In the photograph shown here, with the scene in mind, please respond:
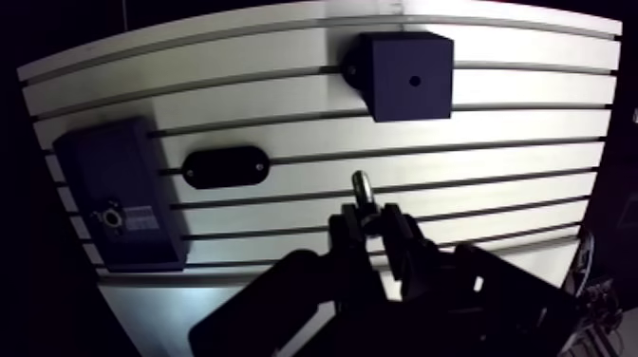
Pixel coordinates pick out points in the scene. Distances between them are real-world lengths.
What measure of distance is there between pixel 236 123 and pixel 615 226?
2.441 meters

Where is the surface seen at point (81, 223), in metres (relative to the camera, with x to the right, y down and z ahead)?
(-0.331, 0.061, 0.462)

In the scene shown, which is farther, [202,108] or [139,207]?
[139,207]

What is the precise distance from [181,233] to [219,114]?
179 millimetres

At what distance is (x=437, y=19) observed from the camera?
0.341m

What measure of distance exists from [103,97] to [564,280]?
0.783 metres

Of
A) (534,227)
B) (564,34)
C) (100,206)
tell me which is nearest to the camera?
(564,34)

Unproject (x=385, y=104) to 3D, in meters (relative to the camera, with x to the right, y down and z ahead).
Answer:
(0.071, -0.068, 0.312)

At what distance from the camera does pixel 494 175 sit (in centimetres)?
42.7

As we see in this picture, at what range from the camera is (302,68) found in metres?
0.372

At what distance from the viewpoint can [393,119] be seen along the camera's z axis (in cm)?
31.9

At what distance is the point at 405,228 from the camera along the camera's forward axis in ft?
0.492

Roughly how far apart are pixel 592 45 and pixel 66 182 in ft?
2.290

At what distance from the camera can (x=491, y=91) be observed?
37.4cm

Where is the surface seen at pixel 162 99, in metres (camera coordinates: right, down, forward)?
(-0.159, -0.093, 0.378)

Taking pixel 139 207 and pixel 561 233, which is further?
pixel 561 233

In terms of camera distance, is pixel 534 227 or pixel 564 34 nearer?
pixel 564 34

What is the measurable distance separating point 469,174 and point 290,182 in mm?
224

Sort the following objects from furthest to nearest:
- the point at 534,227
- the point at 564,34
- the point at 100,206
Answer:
the point at 534,227 > the point at 100,206 > the point at 564,34

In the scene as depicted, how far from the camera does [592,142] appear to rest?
1.324 ft

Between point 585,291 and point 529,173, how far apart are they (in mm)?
2281

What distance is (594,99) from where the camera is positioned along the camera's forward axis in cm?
37.1

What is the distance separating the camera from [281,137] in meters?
0.403
